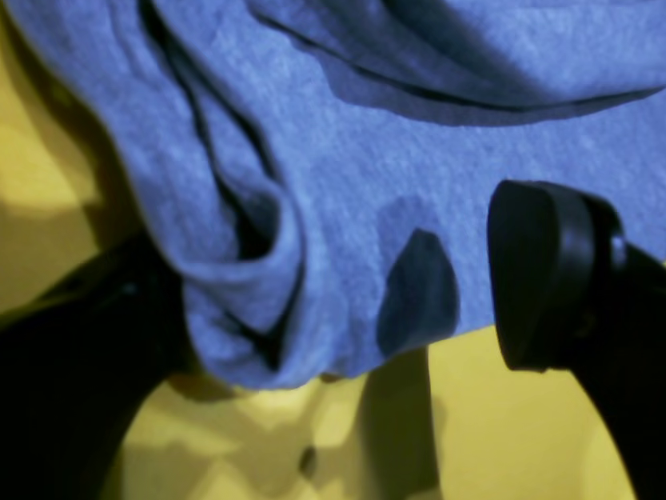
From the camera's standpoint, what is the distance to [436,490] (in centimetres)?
13.2

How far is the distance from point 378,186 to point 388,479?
0.293 ft

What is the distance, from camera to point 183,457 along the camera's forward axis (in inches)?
4.29

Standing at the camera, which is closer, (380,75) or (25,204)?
(25,204)

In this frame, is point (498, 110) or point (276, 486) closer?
point (276, 486)

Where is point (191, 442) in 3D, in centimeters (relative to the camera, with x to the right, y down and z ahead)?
(-3.4, 4.7, 11.0)

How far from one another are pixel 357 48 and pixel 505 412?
0.132 metres

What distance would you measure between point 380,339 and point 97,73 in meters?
0.097

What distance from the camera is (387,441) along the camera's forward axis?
129mm

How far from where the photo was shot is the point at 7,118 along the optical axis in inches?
4.14

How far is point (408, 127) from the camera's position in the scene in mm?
150

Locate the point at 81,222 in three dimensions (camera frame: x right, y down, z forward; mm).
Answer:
(-59, -7, 108)

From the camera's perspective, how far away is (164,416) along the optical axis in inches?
4.26

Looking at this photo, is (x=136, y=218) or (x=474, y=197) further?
(x=474, y=197)

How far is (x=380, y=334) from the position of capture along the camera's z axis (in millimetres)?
126

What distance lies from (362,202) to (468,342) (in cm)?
6.0

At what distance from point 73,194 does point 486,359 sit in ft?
0.431

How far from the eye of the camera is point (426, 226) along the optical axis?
0.144 metres

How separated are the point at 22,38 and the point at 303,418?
11.8 centimetres

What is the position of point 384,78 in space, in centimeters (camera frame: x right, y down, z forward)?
(1.8, -5.9, 14.8)

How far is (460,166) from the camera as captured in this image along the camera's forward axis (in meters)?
0.155
